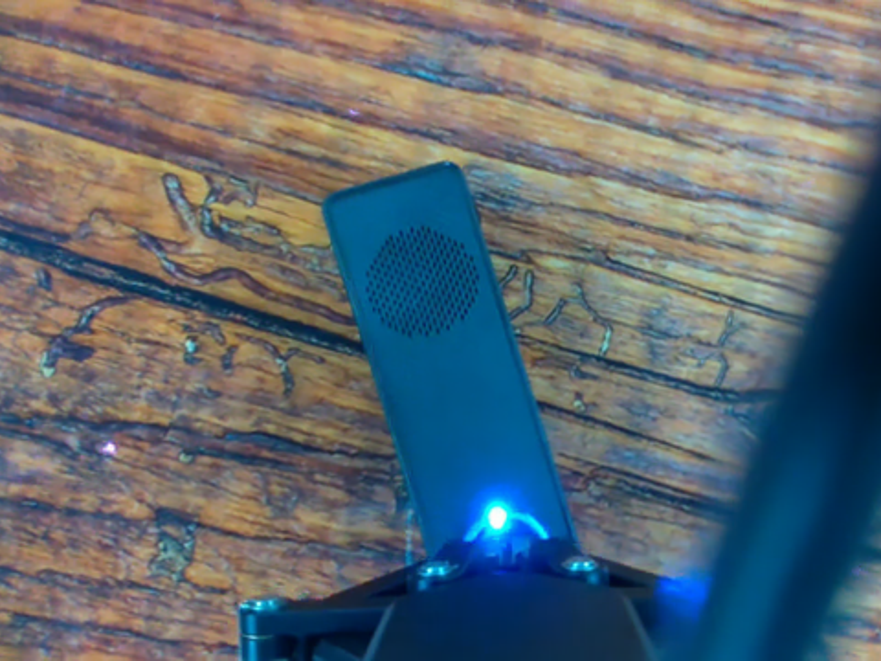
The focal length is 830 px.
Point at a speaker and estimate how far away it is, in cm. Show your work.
Pixel: (402, 219)
Edge pixels: (388, 178), (490, 504)
Span in the image = sqrt((490 - 388)^2 + (504 - 178)^2) = 342 px
Physical span ≈ 13.6 cm
Distance from the camera = focal length * physical span / span in the image = 830 * 13.6 / 342 = 33.0 cm
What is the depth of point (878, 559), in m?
0.397
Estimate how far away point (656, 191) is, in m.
0.394
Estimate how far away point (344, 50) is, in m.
0.389
